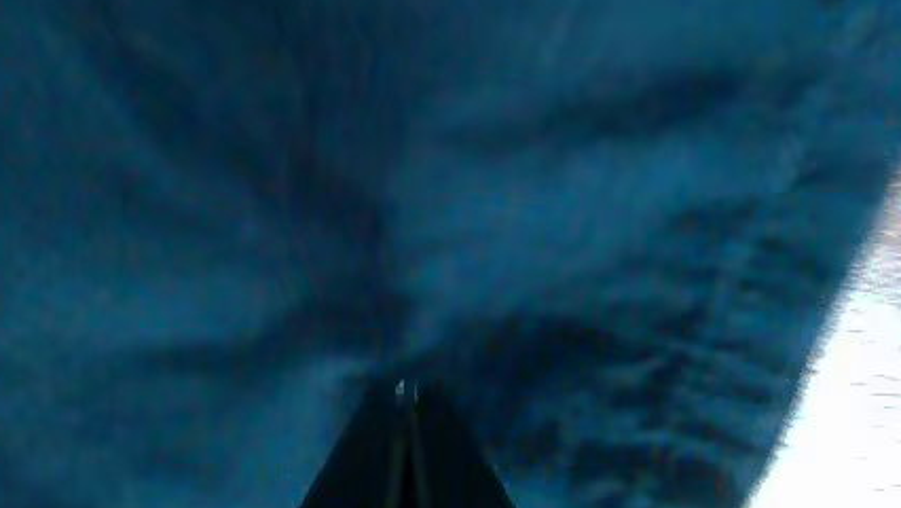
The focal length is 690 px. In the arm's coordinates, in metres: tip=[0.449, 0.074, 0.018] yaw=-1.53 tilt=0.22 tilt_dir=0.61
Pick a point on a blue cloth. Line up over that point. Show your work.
Blue cloth: pixel (276, 94)
Going straight down, the gripper lands at: (419, 340)
Error right in the picture ≈ -0.022 m
Error up in the picture ≈ 0.042 m
Picture right, in the arm's axes = (cos(yaw), sin(yaw)) = (cos(-1.53), sin(-1.53)) = (0.041, -0.999)
Picture up, in the arm's axes = (-sin(yaw), cos(yaw)) = (0.999, 0.041)
Move = error right · picture right + error up · picture up = -0.022 · (0.041, -0.999) + 0.042 · (0.999, 0.041) = (0.041, 0.024) m
Target = tip + move = (0.449, 0.074) + (0.041, 0.024) = (0.490, 0.098) m
Length of the move = √(0.041² + 0.024²) = 0.048 m
Lined up already (within 0.02 m)? 0.048 ≥ 0.02, so no
